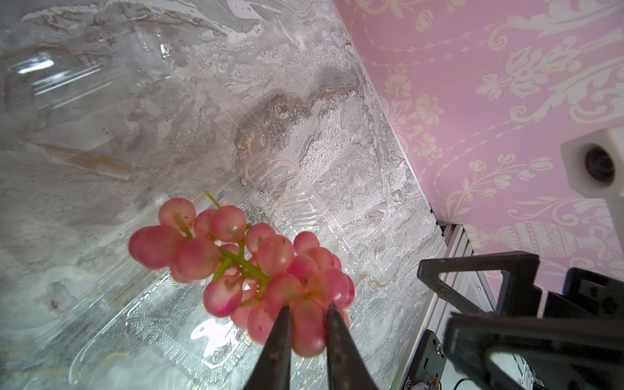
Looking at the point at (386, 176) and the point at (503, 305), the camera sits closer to the point at (503, 305).
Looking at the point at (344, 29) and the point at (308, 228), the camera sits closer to the point at (308, 228).
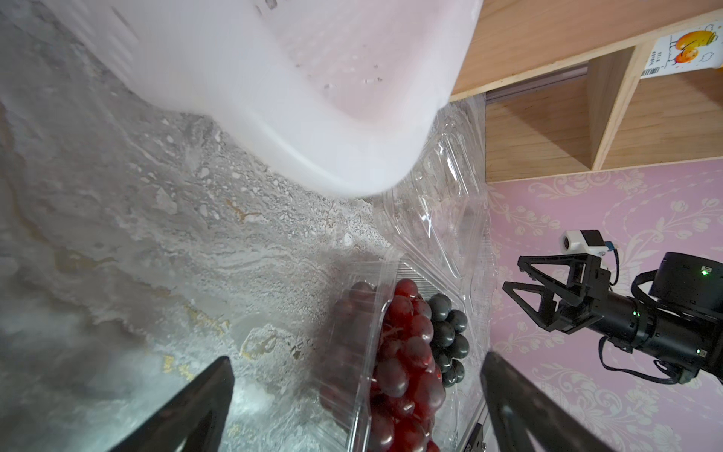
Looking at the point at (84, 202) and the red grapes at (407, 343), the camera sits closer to the point at (84, 202).
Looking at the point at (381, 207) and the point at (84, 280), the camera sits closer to the point at (84, 280).
